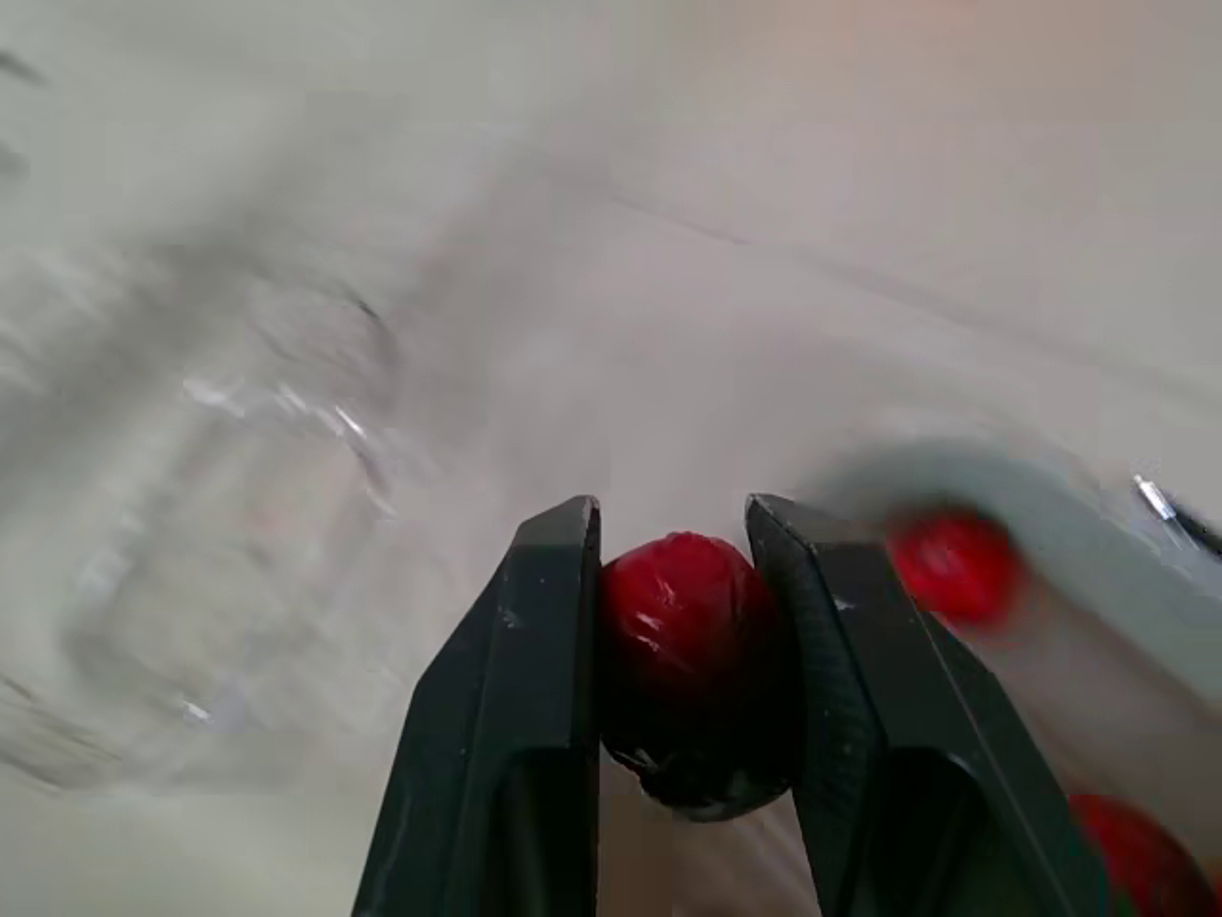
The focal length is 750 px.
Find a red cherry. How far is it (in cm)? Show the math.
Location: (957, 558)
Edge pixels: (897, 535), (1014, 594)
Size in pixels = √((1014 − 897)² + (594 − 535)²) = 131 px
True size ≈ 3.0 cm
Distance = focal length × true size ÷ size in pixels = 750 × 3.0 ÷ 131 = 17.2 cm
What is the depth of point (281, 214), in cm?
35.9
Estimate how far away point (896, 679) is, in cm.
6.0
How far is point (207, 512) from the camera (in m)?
0.29
